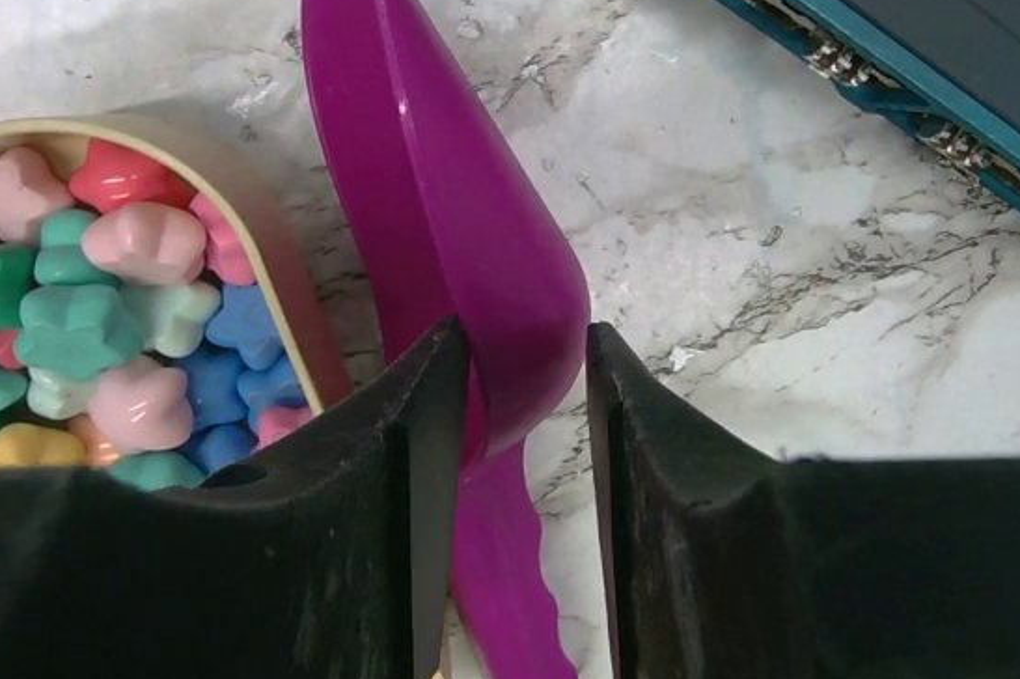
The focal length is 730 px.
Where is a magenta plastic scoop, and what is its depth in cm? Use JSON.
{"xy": [455, 232], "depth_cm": 13.7}
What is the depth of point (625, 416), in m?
0.095
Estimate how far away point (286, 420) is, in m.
0.167
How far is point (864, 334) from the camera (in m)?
0.224
